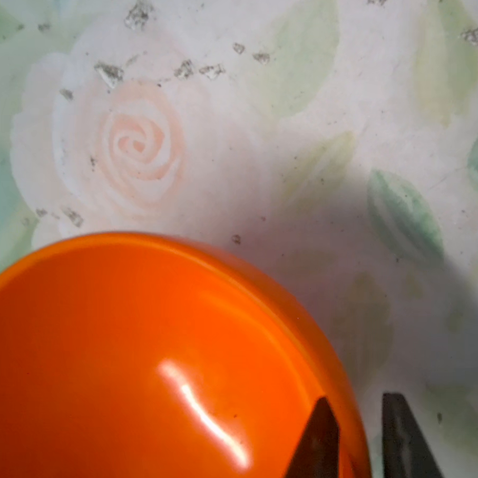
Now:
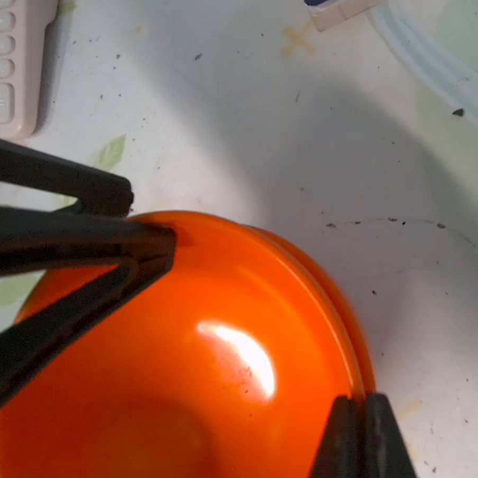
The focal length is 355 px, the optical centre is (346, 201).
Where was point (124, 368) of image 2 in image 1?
out of view
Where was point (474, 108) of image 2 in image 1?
out of view
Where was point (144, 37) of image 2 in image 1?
out of view
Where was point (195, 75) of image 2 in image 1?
out of view
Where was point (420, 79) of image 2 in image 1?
out of view
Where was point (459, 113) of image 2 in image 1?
out of view
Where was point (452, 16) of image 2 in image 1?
out of view
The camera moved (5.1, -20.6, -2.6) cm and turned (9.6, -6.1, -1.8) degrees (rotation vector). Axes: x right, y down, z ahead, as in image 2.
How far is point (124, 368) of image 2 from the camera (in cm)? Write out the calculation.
Same point in image 1: out of view, so can't triangulate
Estimated depth: about 12.9 cm
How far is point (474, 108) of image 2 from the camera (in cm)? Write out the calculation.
Same point in image 1: out of view, so can't triangulate
Estimated depth: about 16.2 cm
